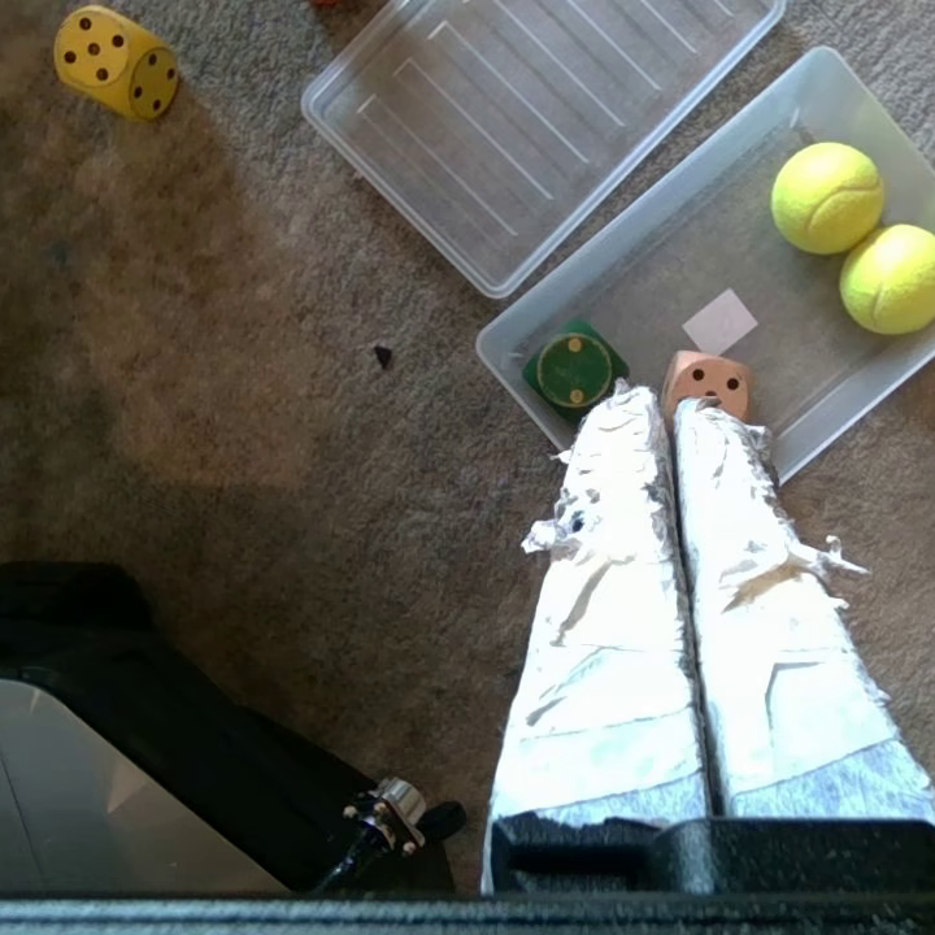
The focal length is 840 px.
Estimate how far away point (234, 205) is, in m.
0.567
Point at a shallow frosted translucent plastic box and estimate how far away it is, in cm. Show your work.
Position in the image: (691, 244)
Edges: (648, 192), (848, 427)
Apparent size = √((848 − 648)² + (427 − 192)²) = 309 px
Real size ≈ 20.5 cm
Distance = focal length × real size / apparent size = 840 × 20.5 / 309 = 55.7 cm
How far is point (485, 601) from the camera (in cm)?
57.9
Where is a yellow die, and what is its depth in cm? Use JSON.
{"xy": [114, 60], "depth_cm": 51.2}
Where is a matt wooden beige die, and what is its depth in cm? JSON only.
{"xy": [703, 374], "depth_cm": 51.4}
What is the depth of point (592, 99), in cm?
55.8
